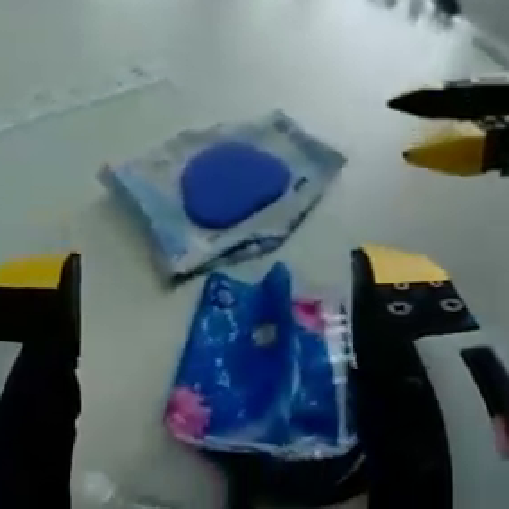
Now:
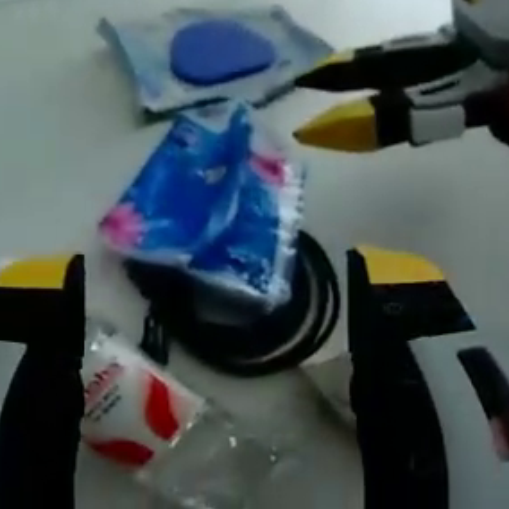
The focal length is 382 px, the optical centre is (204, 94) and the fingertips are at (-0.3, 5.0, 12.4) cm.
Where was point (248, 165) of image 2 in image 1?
[292, 316]
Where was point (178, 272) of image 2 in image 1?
[259, 452]
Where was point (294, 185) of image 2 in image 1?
[336, 323]
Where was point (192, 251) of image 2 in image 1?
[266, 426]
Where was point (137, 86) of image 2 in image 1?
[157, 245]
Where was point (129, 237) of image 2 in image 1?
[196, 422]
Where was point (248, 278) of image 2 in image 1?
[321, 438]
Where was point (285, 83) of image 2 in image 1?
[306, 205]
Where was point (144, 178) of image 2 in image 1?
[191, 351]
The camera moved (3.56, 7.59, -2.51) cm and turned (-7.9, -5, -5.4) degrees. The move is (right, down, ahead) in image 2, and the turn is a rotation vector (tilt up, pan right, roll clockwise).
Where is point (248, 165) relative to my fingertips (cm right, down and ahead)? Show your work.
In image 1: (292, 316)
Lens distortion: too large to triangulate
Estimated depth: about 26.3 cm
Right of the camera = (x - centre x) * depth / focal length = (248 - 204) * 26.3 / 382 = 3.0 cm
Down from the camera = (y - centre y) * depth / focal length = (165 - 94) * 26.3 / 382 = 4.9 cm
From the fingertips = (right, down, depth) - fingertips = (3.0, 4.9, 26.3) - (-0.3, 5.0, 12.4) = (3.3, -0.1, 13.9) cm
If I closed now, would that point be between the fingertips? no
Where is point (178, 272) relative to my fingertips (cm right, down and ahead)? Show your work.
In image 1: (259, 452)
Lens distortion: too large to triangulate
Estimated depth: about 17.3 cm
Right of the camera: about -1.3 cm
Down from the camera: about 8.8 cm
From the fingertips = (right, down, depth) - fingertips = (-1.3, 8.8, 17.3) - (-0.3, 5.0, 12.4) = (-1.0, 3.8, 4.9) cm
If I closed now, would that point be between the fingertips? no
